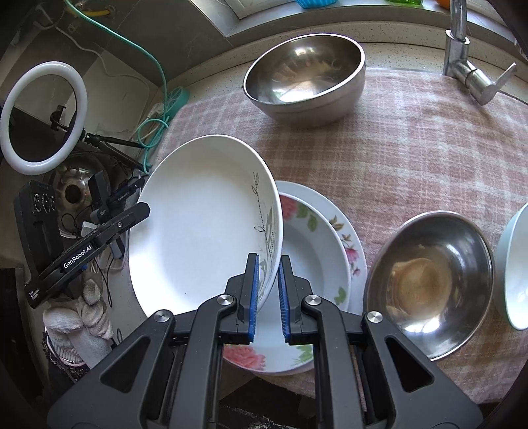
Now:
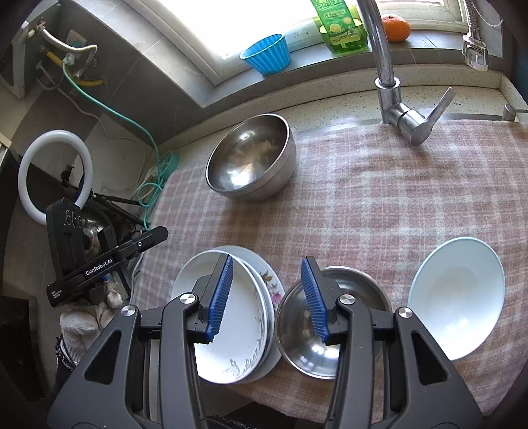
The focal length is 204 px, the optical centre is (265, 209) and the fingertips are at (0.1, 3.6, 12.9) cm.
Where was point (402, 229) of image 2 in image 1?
[479, 184]
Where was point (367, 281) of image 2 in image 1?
[471, 229]
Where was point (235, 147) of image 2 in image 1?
[284, 62]
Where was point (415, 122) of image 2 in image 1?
[484, 82]
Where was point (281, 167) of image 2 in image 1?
[351, 90]
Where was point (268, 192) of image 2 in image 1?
[326, 117]
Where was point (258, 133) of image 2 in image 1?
[316, 52]
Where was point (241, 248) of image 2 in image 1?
[290, 183]
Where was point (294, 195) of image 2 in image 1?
[359, 126]
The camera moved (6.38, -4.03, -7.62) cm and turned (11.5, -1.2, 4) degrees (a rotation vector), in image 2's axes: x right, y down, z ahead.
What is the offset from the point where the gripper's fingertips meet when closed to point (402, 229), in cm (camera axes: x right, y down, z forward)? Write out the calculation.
Match in image 1: (479, 184)
Lens distortion: too large to triangulate
Estimated depth ≈ 19.4 cm
Right of the camera ≈ 15.8 cm
Down from the camera ≈ 2.4 cm
From the fingertips = (right, down, depth) - fingertips = (15.8, 2.4, 19.4) - (0.1, 3.6, 12.9) = (15.7, -1.2, 6.5) cm
Would the fingertips close on that exact spot? no
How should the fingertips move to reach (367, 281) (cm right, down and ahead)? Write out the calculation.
Match in image 1: (471, 229)
Lens distortion: too large to triangulate
Estimated depth ≈ 15.2 cm
Right of the camera ≈ 8.9 cm
Down from the camera ≈ 6.3 cm
From the fingertips = (right, down, depth) - fingertips = (8.9, 6.3, 15.2) - (0.1, 3.6, 12.9) = (8.8, 2.7, 2.3) cm
Would the fingertips close on that exact spot? no
